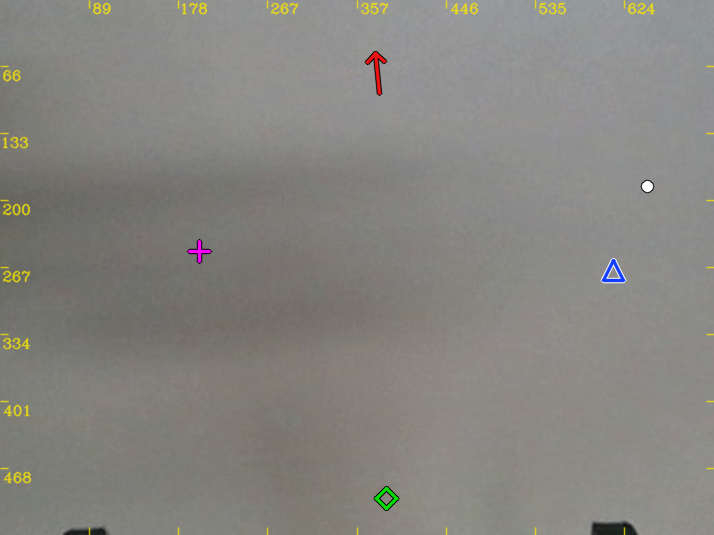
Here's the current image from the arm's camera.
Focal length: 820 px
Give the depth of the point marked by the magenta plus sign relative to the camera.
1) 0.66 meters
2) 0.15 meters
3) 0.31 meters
1
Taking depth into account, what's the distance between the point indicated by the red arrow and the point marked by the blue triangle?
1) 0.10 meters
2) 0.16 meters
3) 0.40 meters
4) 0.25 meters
4
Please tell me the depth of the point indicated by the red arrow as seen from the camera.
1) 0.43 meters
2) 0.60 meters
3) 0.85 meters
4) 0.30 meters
2
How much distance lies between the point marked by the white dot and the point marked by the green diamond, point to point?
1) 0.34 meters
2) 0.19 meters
1
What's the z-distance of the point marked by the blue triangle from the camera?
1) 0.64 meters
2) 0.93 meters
1
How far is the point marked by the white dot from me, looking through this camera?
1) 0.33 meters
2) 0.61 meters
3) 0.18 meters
2
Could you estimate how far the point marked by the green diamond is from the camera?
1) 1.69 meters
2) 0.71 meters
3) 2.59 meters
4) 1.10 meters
2
